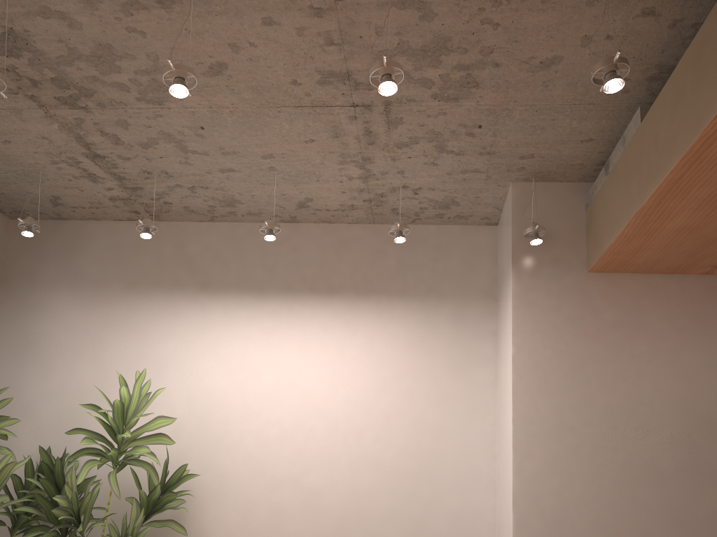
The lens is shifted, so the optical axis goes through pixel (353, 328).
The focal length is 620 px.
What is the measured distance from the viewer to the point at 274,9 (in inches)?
103

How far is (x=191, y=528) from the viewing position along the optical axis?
14.4 ft

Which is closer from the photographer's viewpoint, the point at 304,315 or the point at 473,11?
the point at 473,11

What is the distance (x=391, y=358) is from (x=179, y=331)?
1.64 metres

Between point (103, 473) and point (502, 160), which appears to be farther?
point (103, 473)

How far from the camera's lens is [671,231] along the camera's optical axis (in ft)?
10.3

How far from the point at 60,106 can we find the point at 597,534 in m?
3.82

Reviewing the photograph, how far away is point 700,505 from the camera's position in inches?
135

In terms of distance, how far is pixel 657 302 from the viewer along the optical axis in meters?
3.72

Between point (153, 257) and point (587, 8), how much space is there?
3.57m

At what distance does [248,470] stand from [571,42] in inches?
131

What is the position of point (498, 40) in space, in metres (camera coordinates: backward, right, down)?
(-2.72, 0.64, -1.27)

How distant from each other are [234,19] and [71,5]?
27.7 inches

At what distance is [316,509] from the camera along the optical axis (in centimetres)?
433

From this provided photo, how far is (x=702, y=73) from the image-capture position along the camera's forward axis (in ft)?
7.45

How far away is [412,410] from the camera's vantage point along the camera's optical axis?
174 inches

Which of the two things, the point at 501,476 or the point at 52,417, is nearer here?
the point at 501,476

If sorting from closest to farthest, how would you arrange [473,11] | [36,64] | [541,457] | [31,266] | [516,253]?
[473,11] → [36,64] → [541,457] → [516,253] → [31,266]

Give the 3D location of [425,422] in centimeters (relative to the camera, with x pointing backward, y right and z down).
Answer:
(-439, 51, 67)

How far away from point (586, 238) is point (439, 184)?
3.26ft

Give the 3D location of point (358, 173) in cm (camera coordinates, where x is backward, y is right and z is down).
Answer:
(-400, 3, -100)

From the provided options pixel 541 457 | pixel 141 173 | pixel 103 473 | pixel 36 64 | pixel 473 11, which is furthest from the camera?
pixel 103 473

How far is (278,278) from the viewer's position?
4761mm
